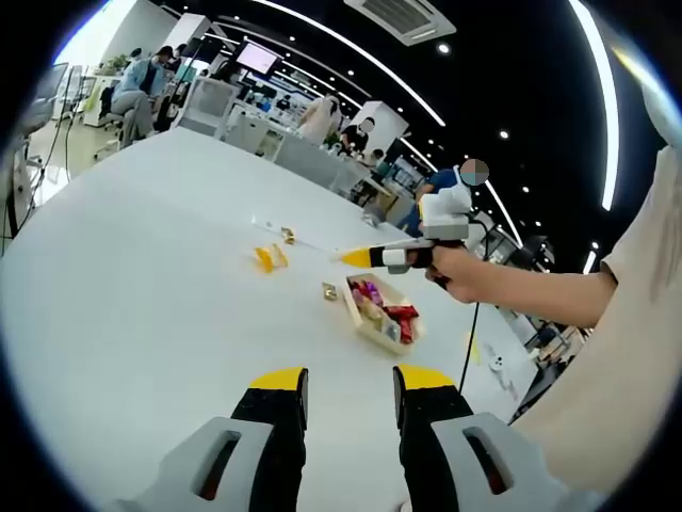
### What distance separates the surface at (225, 203) from the camera?
45.2cm

### In this picture, how far from the camera is the surface at (387, 376)?
33.8cm

### How far does the surface at (342, 228) lie from the point of view of this shot?
77.1cm

### The surface at (268, 163) is how far from the camera?
89.4cm

### What's the distance from my viewpoint to the surface at (272, 253)?
39.5cm

### Which of the surface at (410, 313) or the surface at (410, 142) is the shorter distance from the camera?
the surface at (410, 313)

